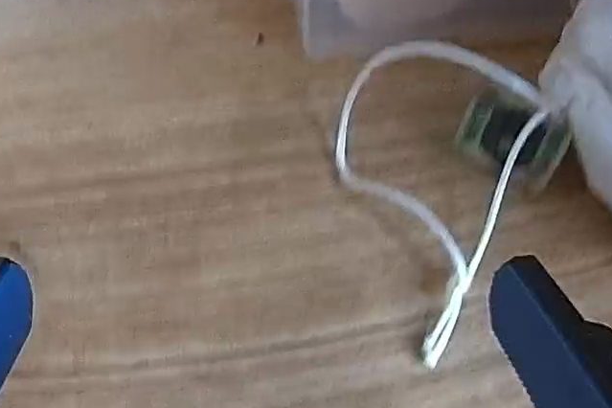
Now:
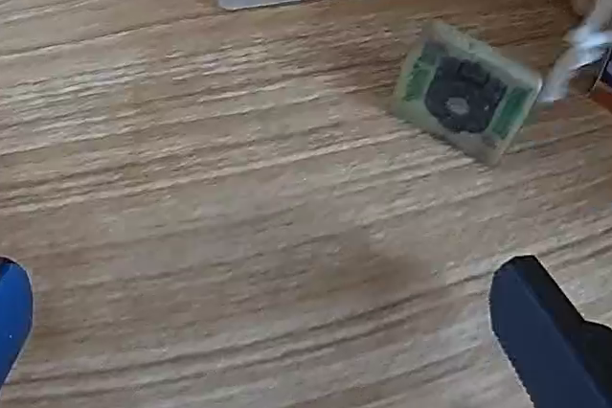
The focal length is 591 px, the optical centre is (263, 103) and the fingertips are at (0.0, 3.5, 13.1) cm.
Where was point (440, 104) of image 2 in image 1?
[493, 144]
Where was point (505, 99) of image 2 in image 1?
[546, 139]
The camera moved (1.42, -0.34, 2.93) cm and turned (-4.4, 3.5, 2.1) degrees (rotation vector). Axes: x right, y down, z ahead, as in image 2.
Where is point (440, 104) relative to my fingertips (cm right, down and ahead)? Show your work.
Match in image 1: (493, 144)
Lens distortion: too large to triangulate
Estimated depth ≈ 14.7 cm
Right of the camera ≈ 4.6 cm
Down from the camera ≈ 0.0 cm
From the fingertips = (right, down, depth) - fingertips = (4.6, 0.0, 14.7) - (0.0, 3.5, 13.1) = (4.6, -3.5, 1.6) cm
Between the fingers? no
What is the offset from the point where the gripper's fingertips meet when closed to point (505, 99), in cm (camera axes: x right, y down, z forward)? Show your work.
Match in image 1: (546, 139)
Lens distortion: too large to triangulate
Estimated depth ≈ 13.6 cm
Right of the camera ≈ 5.9 cm
Down from the camera ≈ -0.1 cm
From the fingertips = (right, down, depth) - fingertips = (5.9, -0.1, 13.6) - (0.0, 3.5, 13.1) = (5.9, -3.6, 0.5) cm
Between the fingers? no
